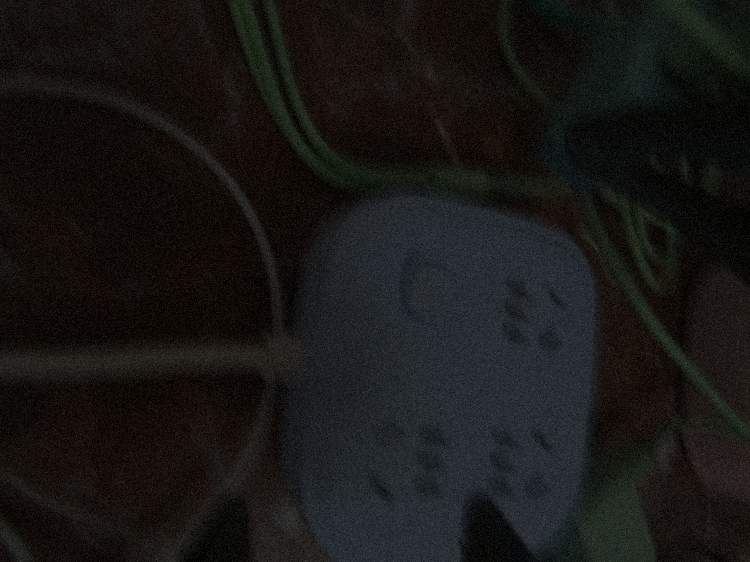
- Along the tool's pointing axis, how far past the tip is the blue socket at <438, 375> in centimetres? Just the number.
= 4.3
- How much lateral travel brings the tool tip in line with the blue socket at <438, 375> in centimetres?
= right: 2.4
